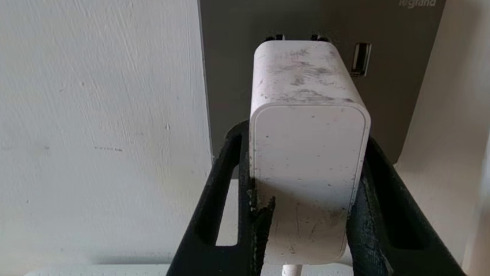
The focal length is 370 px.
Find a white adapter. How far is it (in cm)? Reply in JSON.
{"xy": [310, 118], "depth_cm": 9.0}
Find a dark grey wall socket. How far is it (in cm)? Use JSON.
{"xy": [374, 17], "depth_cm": 13.3}
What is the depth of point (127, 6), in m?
0.139
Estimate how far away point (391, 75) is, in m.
0.146
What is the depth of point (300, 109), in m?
0.089
